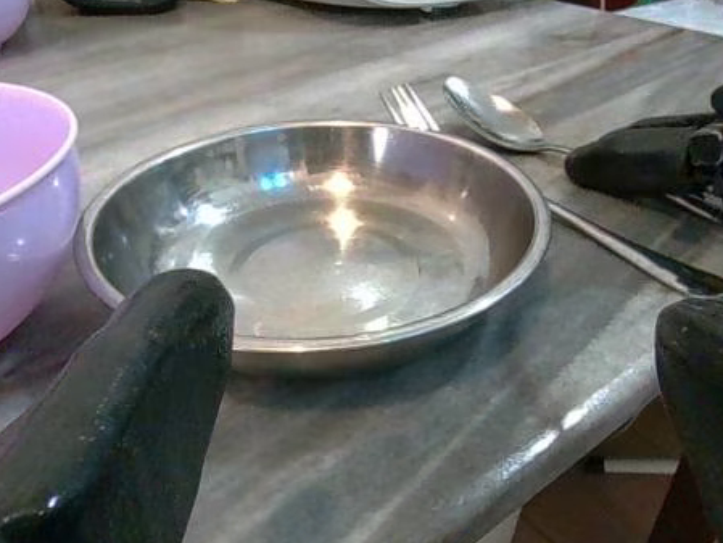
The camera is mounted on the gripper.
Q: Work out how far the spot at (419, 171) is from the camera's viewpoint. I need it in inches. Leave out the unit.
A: 11.1
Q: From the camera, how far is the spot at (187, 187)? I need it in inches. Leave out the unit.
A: 10.3
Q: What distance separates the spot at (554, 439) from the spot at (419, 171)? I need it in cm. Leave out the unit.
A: 13.6
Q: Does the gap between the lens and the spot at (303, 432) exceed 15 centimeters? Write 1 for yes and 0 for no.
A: 1
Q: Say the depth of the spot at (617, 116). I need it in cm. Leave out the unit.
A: 39.2
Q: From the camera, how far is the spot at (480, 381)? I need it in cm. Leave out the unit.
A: 20.3
